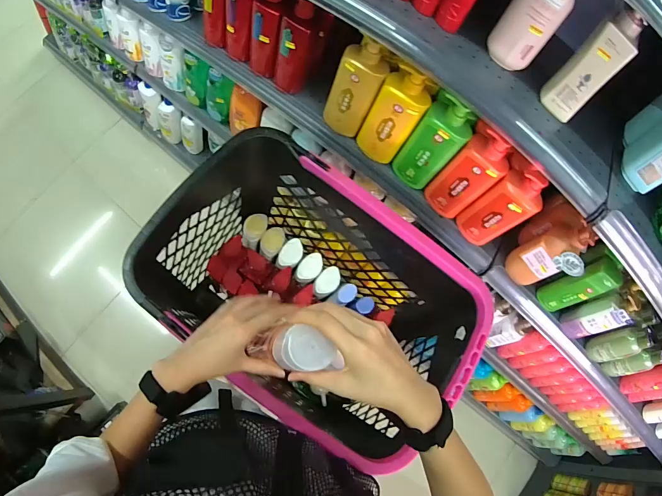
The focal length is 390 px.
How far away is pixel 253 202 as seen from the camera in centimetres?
81.7

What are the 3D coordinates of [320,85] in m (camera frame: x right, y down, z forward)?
(-0.015, -0.359, 0.813)

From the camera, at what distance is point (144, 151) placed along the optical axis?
75.46 inches

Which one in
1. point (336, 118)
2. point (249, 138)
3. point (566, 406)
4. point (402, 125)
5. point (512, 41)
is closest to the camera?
point (512, 41)

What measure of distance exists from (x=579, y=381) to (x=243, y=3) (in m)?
1.267

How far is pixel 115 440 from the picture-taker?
0.341 meters

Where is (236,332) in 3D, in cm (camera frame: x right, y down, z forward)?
(-10.5, 9.7, 42.8)

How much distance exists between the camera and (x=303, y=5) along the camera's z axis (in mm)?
611

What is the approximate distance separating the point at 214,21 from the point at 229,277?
57.2cm

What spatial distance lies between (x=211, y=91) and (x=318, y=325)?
0.882 m

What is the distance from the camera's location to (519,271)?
2.575ft

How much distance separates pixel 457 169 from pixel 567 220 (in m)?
0.249

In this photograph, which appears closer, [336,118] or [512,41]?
[512,41]

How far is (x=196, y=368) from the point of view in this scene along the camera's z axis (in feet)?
1.329

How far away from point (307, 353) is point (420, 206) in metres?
0.548

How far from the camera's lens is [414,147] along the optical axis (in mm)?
697

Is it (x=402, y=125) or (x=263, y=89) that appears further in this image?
(x=263, y=89)

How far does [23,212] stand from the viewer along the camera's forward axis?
4.990ft

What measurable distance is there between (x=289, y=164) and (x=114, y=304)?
3.571 ft

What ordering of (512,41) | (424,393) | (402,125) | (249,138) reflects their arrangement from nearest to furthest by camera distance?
1. (424,393)
2. (512,41)
3. (249,138)
4. (402,125)

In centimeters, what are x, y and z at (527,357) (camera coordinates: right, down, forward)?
(58.4, 32.4, 100.3)

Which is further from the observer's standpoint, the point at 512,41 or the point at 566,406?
the point at 566,406

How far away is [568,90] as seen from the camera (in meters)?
0.462
